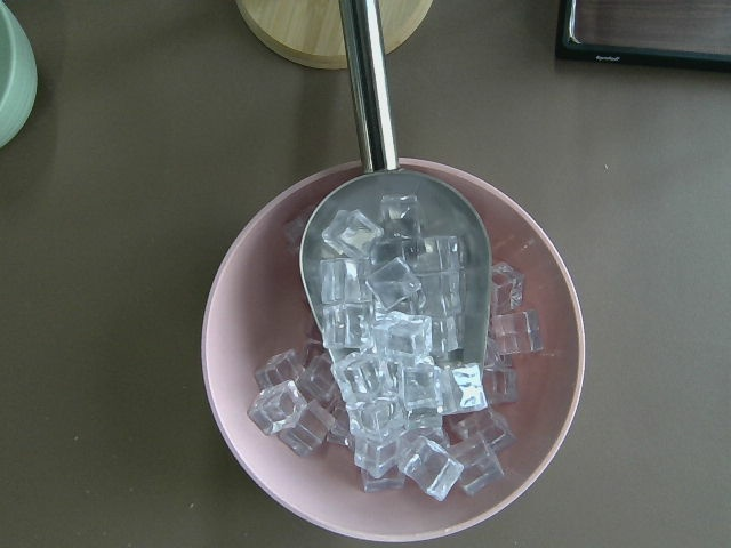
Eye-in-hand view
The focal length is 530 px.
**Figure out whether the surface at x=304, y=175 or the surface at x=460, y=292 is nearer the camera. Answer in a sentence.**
Between the surface at x=460, y=292 and the surface at x=304, y=175, the lens is nearest to the surface at x=460, y=292.

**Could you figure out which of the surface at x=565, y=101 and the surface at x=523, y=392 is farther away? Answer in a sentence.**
Between the surface at x=565, y=101 and the surface at x=523, y=392, the object deeper in the scene is the surface at x=565, y=101.

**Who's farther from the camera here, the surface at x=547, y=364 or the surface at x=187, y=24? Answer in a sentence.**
Comparing the surface at x=547, y=364 with the surface at x=187, y=24, the object at greater depth is the surface at x=187, y=24.

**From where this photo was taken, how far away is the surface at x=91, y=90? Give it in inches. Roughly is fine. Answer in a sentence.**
Seen from the camera, the surface at x=91, y=90 lies at a depth of 15 inches.

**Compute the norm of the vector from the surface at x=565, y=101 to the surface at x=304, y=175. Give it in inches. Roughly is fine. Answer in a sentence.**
Going straight from the surface at x=565, y=101 to the surface at x=304, y=175 covers 8 inches.

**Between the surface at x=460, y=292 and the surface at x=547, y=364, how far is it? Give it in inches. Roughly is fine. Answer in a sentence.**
The surface at x=460, y=292 lies at a distance from the surface at x=547, y=364 of about 3 inches.

